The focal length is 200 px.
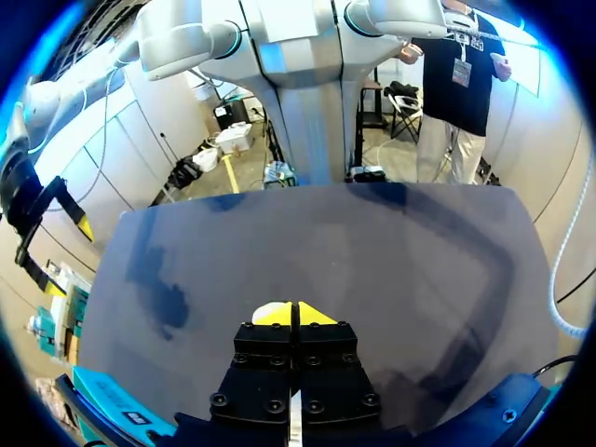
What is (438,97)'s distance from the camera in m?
0.596

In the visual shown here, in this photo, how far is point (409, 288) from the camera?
0.313 meters

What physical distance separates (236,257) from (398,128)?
98.69 inches

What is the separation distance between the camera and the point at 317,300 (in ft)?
1.107

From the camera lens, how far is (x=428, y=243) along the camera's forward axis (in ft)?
1.165

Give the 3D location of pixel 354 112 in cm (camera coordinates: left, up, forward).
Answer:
(-22.8, 45.5, 65.3)

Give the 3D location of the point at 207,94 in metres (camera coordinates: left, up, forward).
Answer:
(1.205, 1.811, 2.015)

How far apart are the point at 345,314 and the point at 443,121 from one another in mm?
1049

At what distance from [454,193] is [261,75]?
65.0 centimetres

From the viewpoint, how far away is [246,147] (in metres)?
2.191

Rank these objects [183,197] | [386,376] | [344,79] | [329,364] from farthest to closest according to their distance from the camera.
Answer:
[183,197], [344,79], [386,376], [329,364]

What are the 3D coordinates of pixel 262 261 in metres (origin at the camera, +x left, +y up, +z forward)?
(0.071, -0.069, 0.405)

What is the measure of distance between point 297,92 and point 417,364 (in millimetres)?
770

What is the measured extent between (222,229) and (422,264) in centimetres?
47.0

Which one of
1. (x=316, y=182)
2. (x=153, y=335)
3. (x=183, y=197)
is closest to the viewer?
(x=153, y=335)

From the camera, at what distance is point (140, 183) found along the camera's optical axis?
1.629 m

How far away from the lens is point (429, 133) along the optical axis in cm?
80.9

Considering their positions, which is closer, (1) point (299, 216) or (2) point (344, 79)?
(1) point (299, 216)

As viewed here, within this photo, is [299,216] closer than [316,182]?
Yes

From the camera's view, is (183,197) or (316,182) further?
(183,197)

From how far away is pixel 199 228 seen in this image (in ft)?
1.627

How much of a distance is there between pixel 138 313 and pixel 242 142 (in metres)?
2.149

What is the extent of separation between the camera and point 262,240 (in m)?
0.436
